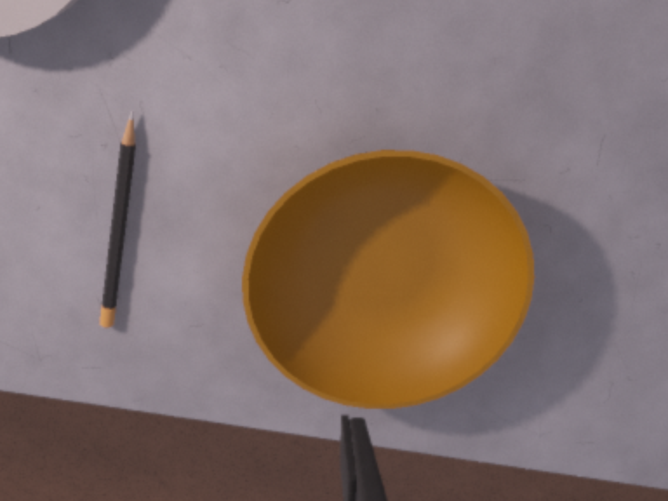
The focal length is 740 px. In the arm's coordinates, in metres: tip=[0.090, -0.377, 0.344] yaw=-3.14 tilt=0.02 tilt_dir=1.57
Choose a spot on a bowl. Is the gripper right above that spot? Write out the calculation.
Bowl: pixel (388, 279)
Where the gripper would land: (223, 84)
Gap right in the image ≈ 0.083 m
Gap up in the image ≈ -0.102 m
Image right, in the arm's axes = (cos(yaw), sin(yaw)) = (cos(-3.14), sin(-3.14)) = (-1.000, -0.002)
Image up, in the arm's axes = (-sin(yaw), cos(yaw)) = (0.002, -1.000)
Move = gap right × image right + gap up × image up = 0.083 × (-1.000, -0.002) + (-0.102) × (0.002, -1.000) = (-0.083, 0.102) m
Target = tip + move = (0.090, -0.377) + (-0.083, 0.102) = (0.007, -0.275) m
Distance to move = √((-0.083)² + 0.102²) = 0.132 m
Lined up (within 0.02 m)? 0.132 ≥ 0.02, so no
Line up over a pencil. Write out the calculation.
Pencil: pixel (119, 225)
Where the gripper would land: (223, 84)
Gap right in the image ≈ -0.054 m
Gap up in the image ≈ -0.070 m
Image right, in the arm's axes = (cos(yaw), sin(yaw)) = (cos(-3.14), sin(-3.14)) = (-1.000, -0.002)
Image up, in the arm's axes = (-sin(yaw), cos(yaw)) = (0.002, -1.000)
Move = gap right × image right + gap up × image up = -0.054 × (-1.000, -0.002) + (-0.070) × (0.002, -1.000) = (0.054, 0.070) m
Target = tip + move = (0.090, -0.377) + (0.054, 0.070) = (0.144, -0.307) m
Distance to move = √(0.054² + 0.070²) = 0.088 m
Lined up to begin with (within 0.02 m)? 0.088 ≥ 0.02, so no
